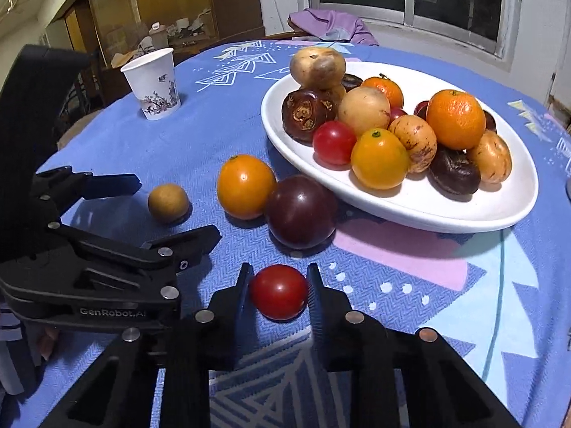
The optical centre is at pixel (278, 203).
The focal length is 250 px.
Q: Compute the position of the paper cup relative to the camera in m. Axis convention: x right, y down, z forward.
A: -0.157, -0.161, 0.231
